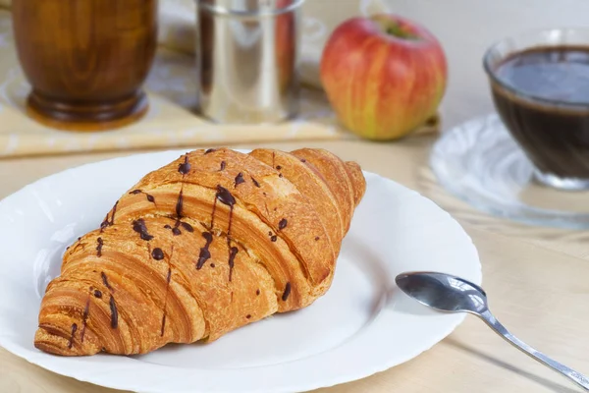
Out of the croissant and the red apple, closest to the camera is the croissant.
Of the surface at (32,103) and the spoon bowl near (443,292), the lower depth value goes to the spoon bowl near (443,292).
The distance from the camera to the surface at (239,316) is 64.8 centimetres.
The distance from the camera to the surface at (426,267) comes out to 69.6 centimetres.
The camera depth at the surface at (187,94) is 97.7 centimetres.
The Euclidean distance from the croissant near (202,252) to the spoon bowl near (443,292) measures 11.2 centimetres.
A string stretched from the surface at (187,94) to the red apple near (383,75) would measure 16.0 centimetres.
